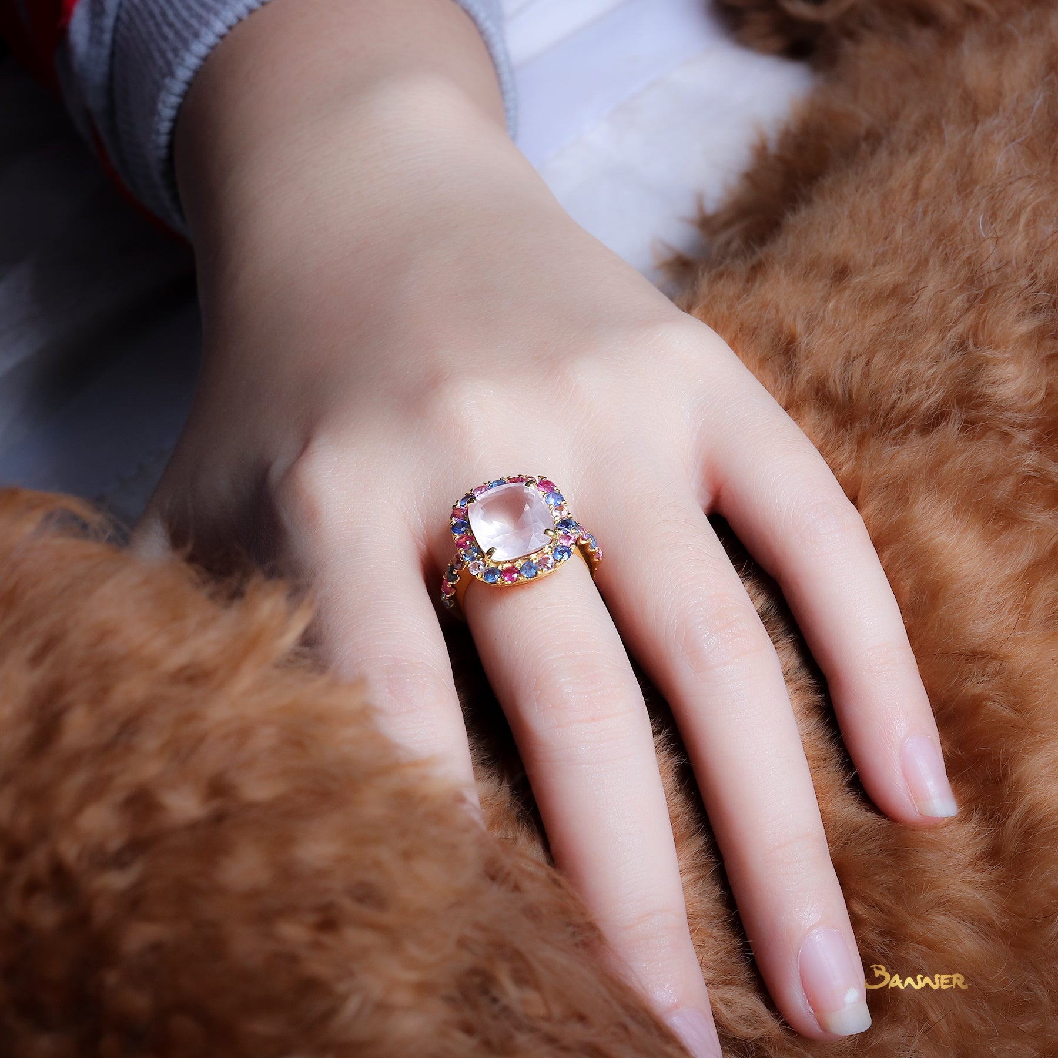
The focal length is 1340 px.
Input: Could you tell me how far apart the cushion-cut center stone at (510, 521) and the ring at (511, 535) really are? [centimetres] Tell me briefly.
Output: The distance is about 0.3 centimeters.
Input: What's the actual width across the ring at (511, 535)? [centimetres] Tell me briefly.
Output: 2.4 centimeters wide.
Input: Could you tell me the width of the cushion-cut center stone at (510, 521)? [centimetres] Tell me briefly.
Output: Looks like 1.4 centimeters.
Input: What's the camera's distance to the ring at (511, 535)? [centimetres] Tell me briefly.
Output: Depth: 21.8 centimeters.
